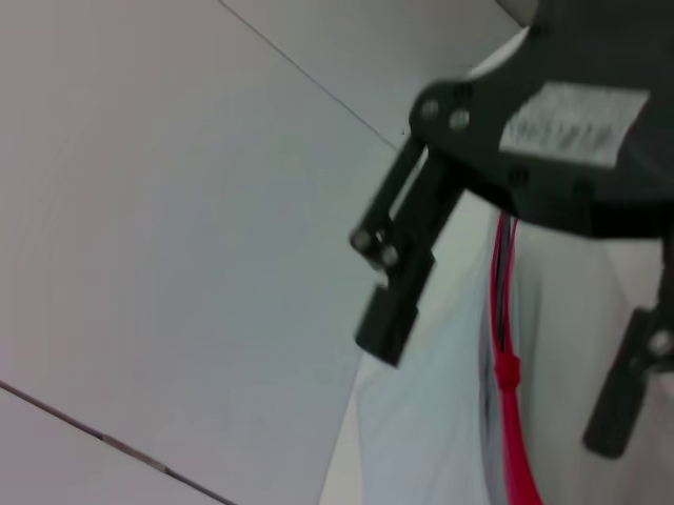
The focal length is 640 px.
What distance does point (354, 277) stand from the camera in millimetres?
608

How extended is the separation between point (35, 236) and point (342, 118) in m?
0.32

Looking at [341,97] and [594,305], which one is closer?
[594,305]

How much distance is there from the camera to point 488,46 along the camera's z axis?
2.552 ft

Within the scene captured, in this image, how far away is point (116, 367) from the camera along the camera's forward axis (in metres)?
0.47

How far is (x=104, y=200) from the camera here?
501 millimetres

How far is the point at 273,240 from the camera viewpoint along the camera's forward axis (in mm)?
572

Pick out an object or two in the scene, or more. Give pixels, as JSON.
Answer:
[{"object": "zipper", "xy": [504, 317]}]

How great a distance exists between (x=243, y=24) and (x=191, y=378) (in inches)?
13.54

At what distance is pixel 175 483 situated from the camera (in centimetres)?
46.9

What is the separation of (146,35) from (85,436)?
1.106ft

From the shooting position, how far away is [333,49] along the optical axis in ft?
2.18

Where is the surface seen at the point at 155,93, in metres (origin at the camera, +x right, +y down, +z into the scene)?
(-0.149, -0.139, 0.551)

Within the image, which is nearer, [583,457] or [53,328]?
[583,457]

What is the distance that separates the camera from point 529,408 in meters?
0.37

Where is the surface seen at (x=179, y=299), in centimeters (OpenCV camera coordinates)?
(-11.9, 3.5, 51.0)

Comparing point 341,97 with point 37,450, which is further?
point 341,97

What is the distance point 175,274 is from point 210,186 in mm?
87
